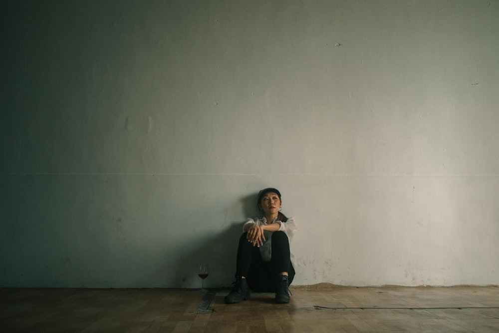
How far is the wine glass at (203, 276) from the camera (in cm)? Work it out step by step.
Edges: (199, 265), (203, 290)
True span: about 20.4 cm
Span in the image = sqrt((203 - 199)^2 + (290 - 265)^2) = 25 px
Focal length: about 310 px
Distance from the camera = focal length * true span / span in the image = 310 * 20.4 / 25 = 253.0 cm
